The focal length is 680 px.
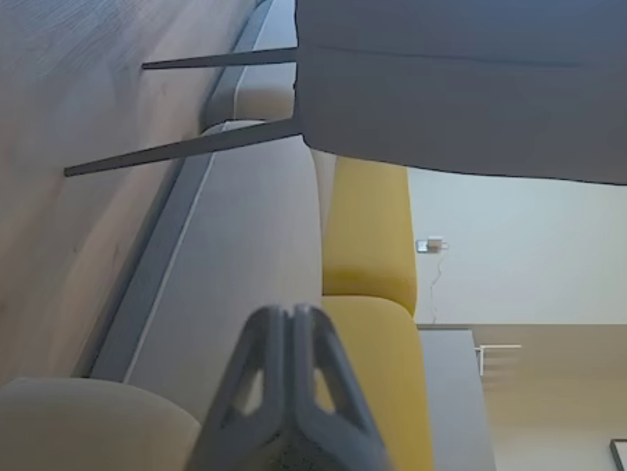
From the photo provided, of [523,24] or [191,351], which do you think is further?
[191,351]

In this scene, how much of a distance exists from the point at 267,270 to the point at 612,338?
5.890 feet

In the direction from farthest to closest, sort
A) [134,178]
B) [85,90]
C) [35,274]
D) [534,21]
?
[134,178] → [85,90] → [35,274] → [534,21]

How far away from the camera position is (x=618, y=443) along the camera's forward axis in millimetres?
2375

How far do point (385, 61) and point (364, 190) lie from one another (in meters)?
1.656

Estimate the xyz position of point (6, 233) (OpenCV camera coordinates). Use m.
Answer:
(-0.417, -0.003, 0.906)

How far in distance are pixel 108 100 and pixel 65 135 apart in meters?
0.209

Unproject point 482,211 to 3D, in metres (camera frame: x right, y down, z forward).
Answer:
(0.766, -0.111, 3.103)

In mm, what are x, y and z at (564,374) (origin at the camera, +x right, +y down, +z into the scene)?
(974, 545, 2636)

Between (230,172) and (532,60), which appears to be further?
(230,172)

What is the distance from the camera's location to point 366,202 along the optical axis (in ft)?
8.255

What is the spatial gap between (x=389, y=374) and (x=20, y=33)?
49.74 inches

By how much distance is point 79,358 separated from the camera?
1109 millimetres

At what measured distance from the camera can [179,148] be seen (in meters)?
1.125

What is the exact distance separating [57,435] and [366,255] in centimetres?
168.4

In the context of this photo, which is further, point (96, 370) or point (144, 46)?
point (144, 46)

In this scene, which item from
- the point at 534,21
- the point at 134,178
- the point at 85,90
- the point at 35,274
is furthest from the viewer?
the point at 134,178

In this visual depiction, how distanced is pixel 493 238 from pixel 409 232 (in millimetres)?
675

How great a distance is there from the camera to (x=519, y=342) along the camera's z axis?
8.353ft

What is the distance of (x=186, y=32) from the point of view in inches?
72.08

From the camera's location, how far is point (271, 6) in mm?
2719

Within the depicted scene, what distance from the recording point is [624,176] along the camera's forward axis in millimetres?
946

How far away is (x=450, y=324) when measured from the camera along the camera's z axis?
248.0cm
